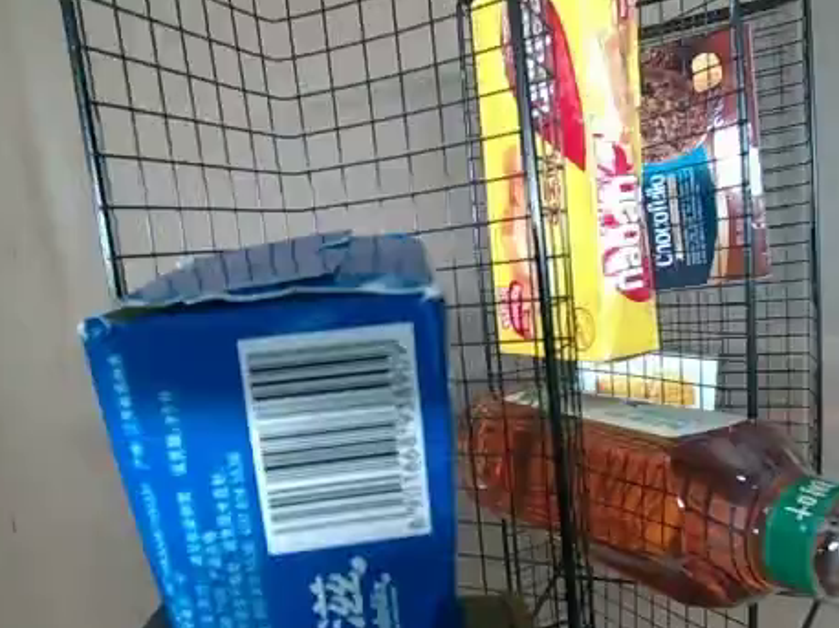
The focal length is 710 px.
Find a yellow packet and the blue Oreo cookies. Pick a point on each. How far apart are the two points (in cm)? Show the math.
Yellow packet: pixel (561, 171), depth ≈ 34.3 cm
Blue Oreo cookies: pixel (288, 520), depth ≈ 9.6 cm
Difference in the image plane ≈ 15.9 cm
Depth difference = 34.3 − 9.6 = 24.7 cm
Total distance = √(difference in the image plane² + depth difference²) = √(15.9² + 24.7²) = 29.4 cm
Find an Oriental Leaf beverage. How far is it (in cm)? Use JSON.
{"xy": [697, 498], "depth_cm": 26.9}
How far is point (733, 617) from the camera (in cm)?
55.5
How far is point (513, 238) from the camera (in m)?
0.387
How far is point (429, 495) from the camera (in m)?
0.096
